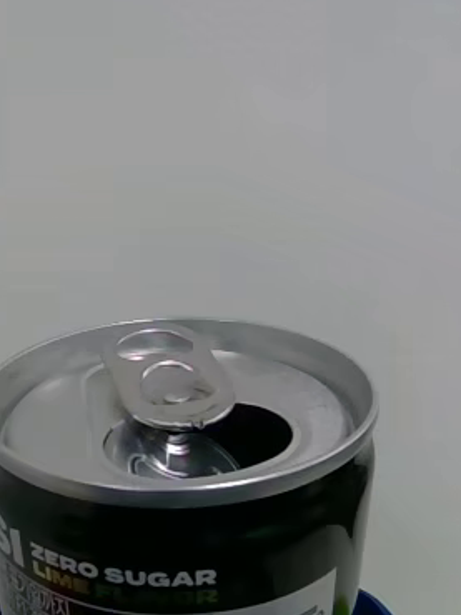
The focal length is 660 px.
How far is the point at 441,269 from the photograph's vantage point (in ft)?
0.881

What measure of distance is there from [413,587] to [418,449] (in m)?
0.068

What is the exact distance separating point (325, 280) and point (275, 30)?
3.63 inches

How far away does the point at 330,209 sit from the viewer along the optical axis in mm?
255

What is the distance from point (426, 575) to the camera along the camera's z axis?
0.961 ft

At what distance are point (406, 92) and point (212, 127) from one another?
0.077 meters

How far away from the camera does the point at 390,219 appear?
0.260m

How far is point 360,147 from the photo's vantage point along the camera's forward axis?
25.8 cm

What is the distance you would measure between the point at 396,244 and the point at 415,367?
0.165 feet

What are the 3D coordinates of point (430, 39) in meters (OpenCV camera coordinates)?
(0.075, -0.100, 0.264)

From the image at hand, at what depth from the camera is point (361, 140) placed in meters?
0.258

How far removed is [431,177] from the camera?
26.4 centimetres

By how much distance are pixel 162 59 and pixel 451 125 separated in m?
0.113

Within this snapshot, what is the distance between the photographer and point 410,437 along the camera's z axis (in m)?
0.273

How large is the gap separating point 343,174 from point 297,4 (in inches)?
2.48

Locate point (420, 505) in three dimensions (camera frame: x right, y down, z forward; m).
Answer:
(0.083, 0.087, 0.283)

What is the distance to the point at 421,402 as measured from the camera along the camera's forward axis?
27.3cm

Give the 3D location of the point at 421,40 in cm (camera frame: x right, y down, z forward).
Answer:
(7.2, -10.0, 26.3)
